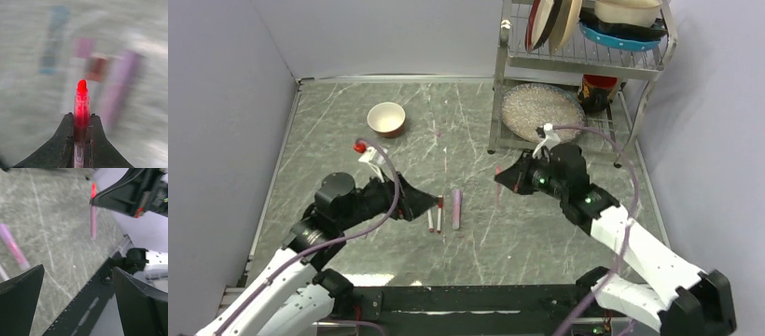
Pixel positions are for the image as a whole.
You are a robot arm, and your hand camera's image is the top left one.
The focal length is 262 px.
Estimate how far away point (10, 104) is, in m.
0.509
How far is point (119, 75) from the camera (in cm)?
33.3
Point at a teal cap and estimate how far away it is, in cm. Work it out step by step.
Pixel: (52, 41)
Endpoints: (45, 73), (62, 5)
Size in the image = √((62 − 45)² + (73 − 5)²) = 70 px
True size ≈ 12.0 cm
Distance from the camera = focal length × true size ÷ size in the image = 262 × 12.0 ÷ 70 = 44.9 cm
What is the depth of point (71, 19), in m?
0.429
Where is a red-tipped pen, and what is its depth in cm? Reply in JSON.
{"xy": [82, 96], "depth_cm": 13.6}
